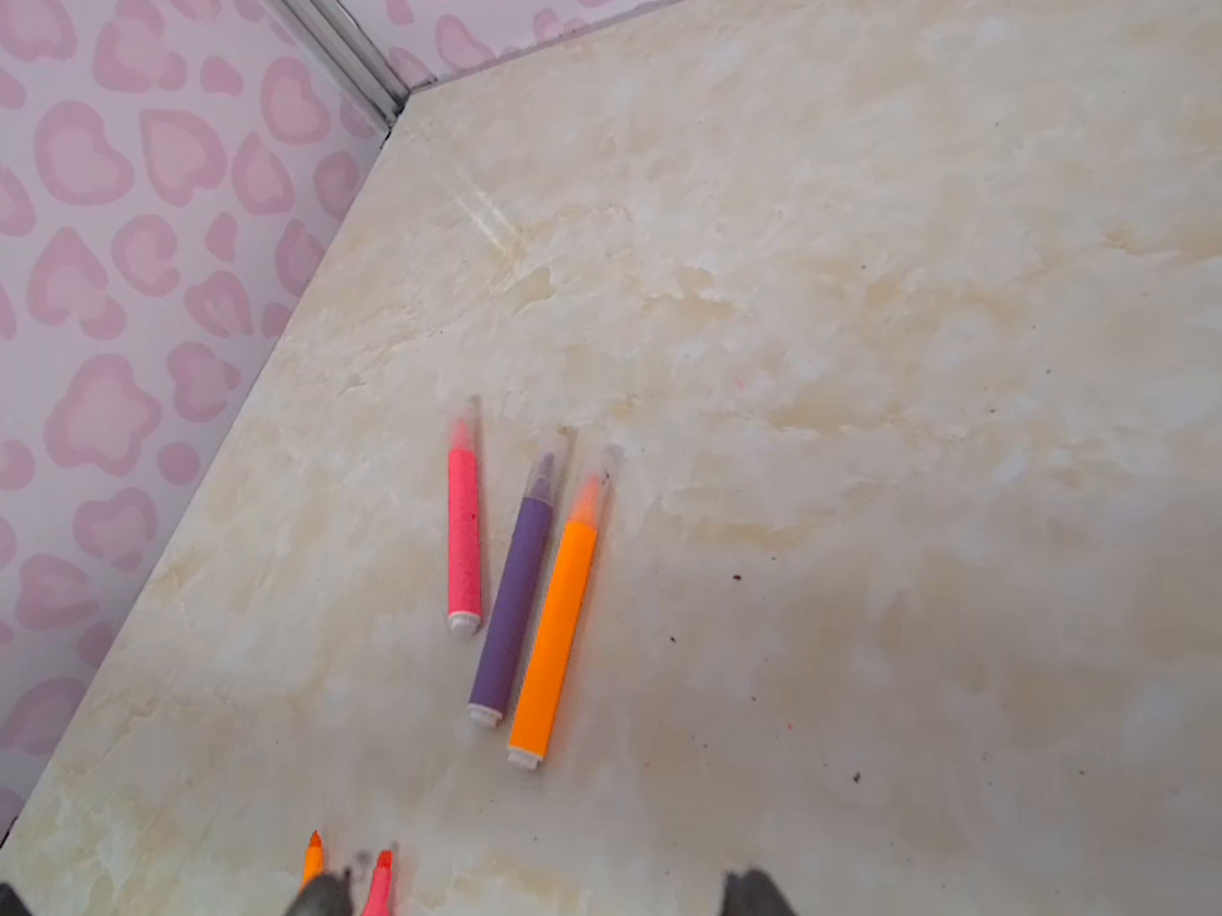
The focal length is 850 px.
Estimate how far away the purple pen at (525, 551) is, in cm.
38.8
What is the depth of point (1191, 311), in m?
0.278
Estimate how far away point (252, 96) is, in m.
0.739
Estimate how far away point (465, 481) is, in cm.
43.7
